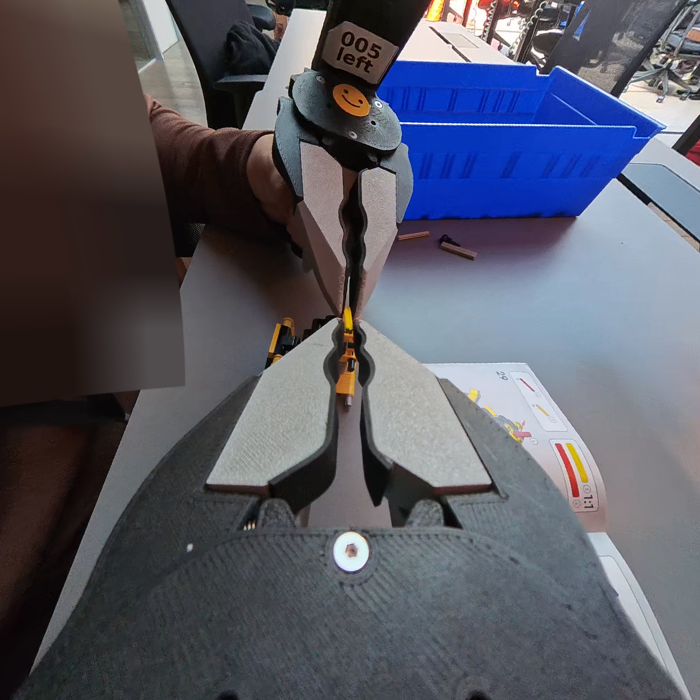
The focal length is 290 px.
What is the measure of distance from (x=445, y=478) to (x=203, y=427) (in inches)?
2.44

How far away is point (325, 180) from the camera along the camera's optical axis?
168 mm

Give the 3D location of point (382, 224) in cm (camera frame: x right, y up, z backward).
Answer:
(1.9, 7.5, -17.5)

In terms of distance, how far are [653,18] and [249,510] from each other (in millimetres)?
1682

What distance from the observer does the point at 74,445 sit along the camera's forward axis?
203mm

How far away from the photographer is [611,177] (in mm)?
332

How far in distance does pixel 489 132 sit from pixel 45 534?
46.3 cm

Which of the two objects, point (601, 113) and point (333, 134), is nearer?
point (333, 134)

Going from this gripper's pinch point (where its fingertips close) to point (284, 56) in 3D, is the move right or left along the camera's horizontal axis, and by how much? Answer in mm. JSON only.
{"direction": "left", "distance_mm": 174}

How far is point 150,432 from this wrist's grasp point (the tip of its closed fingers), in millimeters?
157

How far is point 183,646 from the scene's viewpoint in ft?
0.13

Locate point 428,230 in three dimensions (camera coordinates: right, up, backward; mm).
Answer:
(94, 141, -349)

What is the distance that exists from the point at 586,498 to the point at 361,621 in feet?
0.65

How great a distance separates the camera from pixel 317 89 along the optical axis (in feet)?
0.59

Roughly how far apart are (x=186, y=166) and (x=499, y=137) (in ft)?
1.00

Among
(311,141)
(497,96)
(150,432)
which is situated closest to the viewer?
(311,141)

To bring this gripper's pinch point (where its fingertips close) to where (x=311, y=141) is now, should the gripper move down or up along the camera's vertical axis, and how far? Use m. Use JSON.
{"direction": "up", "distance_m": 0.109}

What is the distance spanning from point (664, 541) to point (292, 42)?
1324 mm

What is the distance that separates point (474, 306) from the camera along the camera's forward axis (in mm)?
281

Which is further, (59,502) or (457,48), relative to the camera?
(457,48)

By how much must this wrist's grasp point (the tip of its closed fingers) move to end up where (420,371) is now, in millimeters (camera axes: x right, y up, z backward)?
(24, -21, 54)

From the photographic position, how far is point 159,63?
3187 millimetres

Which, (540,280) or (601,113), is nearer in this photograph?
(540,280)

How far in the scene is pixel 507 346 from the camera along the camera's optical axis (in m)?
0.26

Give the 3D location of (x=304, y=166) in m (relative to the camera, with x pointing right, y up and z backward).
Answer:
(-0.026, 0.103, -0.165)

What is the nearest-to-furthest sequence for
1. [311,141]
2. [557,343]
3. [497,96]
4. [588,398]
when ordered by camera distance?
[311,141], [588,398], [557,343], [497,96]

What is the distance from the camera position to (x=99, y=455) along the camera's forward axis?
210 millimetres
